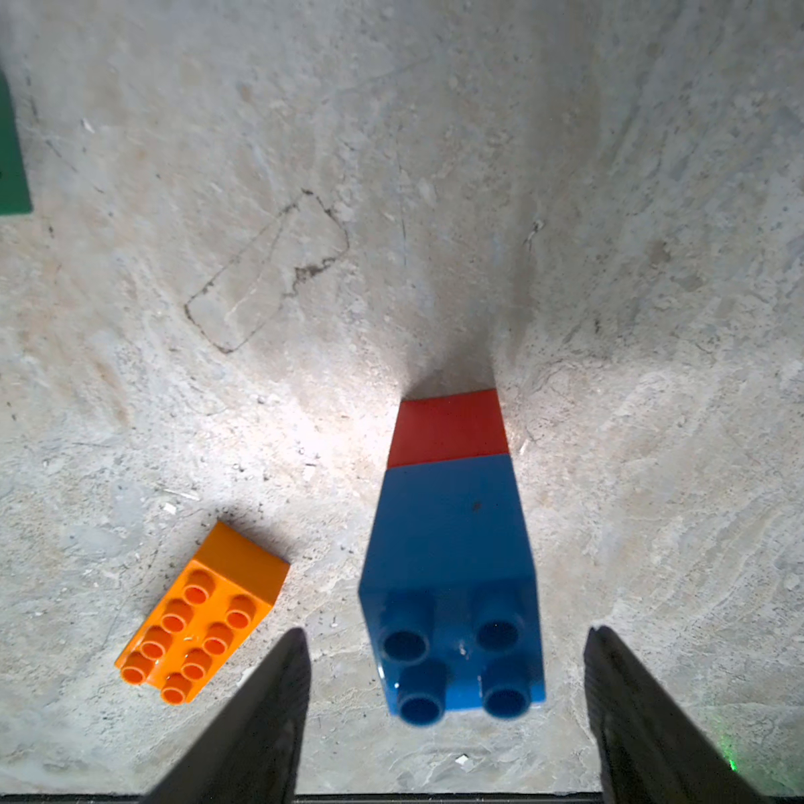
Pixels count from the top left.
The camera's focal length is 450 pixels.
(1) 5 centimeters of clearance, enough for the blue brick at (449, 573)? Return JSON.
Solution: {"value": true}
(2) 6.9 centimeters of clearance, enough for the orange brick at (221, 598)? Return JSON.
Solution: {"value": true}
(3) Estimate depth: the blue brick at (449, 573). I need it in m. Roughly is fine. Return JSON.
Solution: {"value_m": 0.08}
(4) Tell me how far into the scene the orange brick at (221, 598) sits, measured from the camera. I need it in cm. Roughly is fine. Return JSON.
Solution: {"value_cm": 16}
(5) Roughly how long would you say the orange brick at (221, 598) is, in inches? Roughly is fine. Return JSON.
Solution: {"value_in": 3}
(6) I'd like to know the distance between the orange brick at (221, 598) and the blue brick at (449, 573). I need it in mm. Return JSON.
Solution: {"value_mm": 116}
